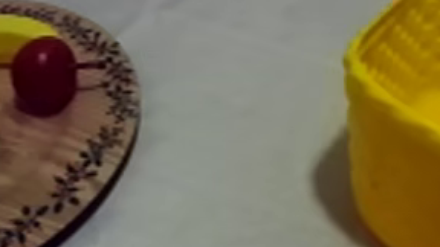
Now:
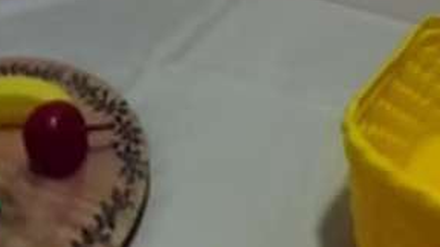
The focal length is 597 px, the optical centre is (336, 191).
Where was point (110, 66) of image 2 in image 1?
[104, 10]
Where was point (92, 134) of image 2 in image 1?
[82, 73]
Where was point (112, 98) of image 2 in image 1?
[104, 39]
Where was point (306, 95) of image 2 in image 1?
[302, 45]
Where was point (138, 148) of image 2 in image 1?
[129, 88]
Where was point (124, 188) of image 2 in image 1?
[112, 126]
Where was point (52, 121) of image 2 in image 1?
[41, 57]
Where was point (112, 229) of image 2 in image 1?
[98, 166]
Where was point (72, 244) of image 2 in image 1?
[56, 180]
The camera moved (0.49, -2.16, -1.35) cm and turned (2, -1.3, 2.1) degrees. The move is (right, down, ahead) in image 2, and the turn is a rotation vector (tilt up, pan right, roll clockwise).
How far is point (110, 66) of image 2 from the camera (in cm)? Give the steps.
Match in image 1: (104, 10)
Lens distortion: too large to triangulate
Depth by eye ≈ 48.8 cm
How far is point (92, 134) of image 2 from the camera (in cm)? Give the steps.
Match in image 1: (82, 73)
Lens distortion: too large to triangulate
Depth by eye ≈ 40.9 cm
